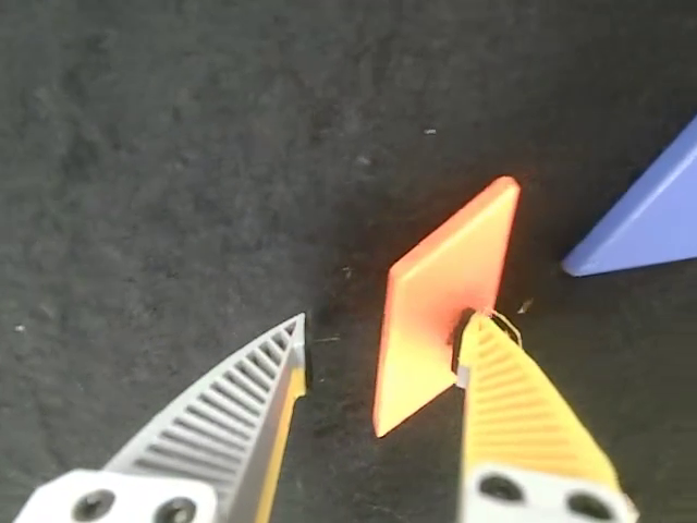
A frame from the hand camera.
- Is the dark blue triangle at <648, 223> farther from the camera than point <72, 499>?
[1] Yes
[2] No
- [1] Yes
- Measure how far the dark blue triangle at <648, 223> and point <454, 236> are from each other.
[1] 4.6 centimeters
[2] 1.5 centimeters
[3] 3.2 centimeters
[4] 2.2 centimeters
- [1] 4.6 centimeters
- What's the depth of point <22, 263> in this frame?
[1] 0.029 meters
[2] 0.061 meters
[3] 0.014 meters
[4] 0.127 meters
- [4] 0.127 meters
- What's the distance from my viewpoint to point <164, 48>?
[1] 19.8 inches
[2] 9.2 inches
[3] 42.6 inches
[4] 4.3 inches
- [4] 4.3 inches
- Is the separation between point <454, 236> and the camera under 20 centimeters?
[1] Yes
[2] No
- [1] Yes
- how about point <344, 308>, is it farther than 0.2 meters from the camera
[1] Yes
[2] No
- [2] No
